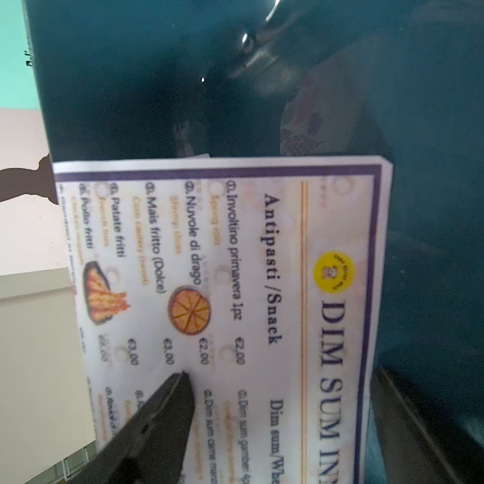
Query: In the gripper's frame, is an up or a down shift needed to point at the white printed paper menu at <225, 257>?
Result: Up.
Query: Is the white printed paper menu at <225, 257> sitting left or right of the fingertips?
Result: Left.
